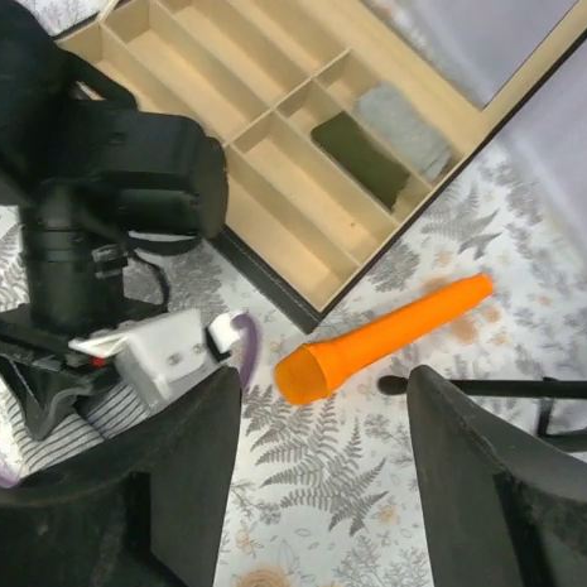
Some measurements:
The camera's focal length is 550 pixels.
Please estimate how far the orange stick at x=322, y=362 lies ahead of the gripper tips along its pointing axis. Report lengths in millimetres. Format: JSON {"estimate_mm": 168}
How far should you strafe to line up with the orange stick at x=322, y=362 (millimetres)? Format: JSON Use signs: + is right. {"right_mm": -2}
